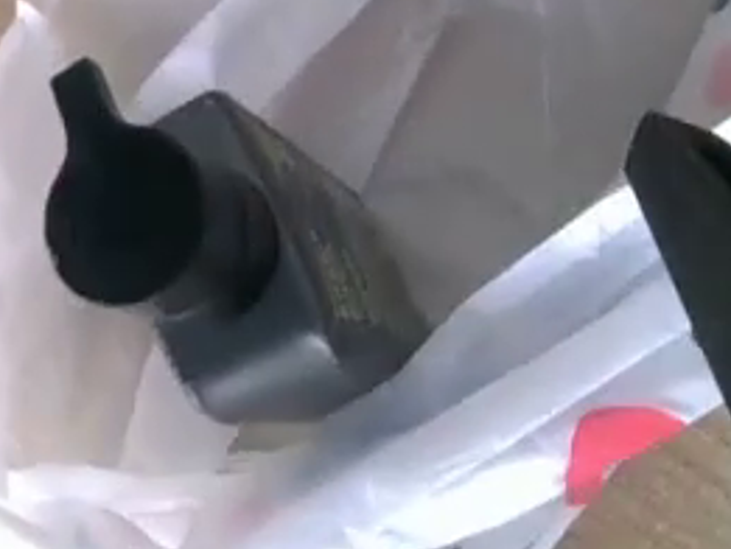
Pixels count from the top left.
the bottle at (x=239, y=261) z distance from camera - 0.162 m.
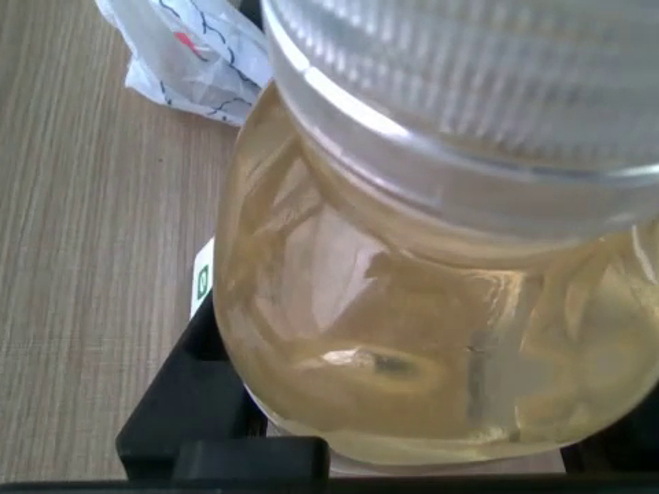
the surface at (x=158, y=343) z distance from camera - 0.256 m.
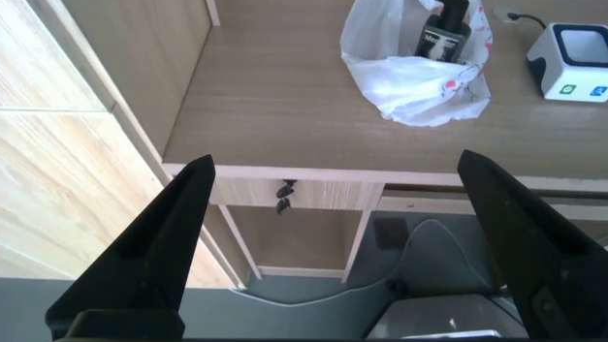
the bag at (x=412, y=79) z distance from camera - 0.430 m.
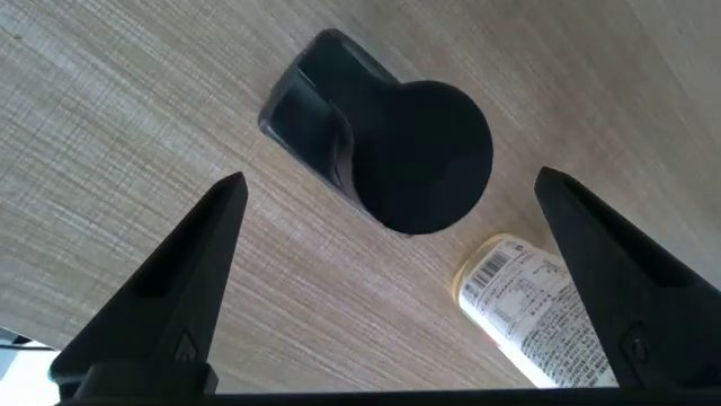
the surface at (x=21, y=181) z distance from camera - 0.167 m.
